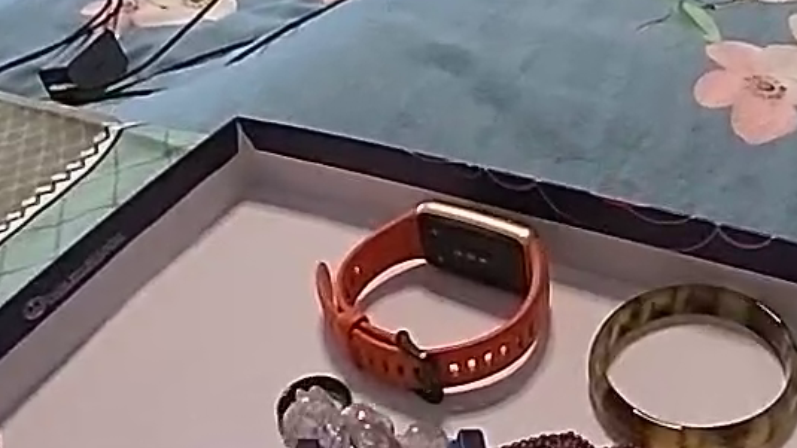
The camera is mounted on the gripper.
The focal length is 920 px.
Q1. Laying a cloth over one half of the frame, left or right, which half leaves the part of the tray at pixel (139, 365) uncovered?
1. left
2. right
A1. 2.

Q2. Would the part of the tray at pixel (139, 365) be in the half of this photo touching the neighbouring image if the neighbour went on the left?
1. no
2. yes
A2. 2.

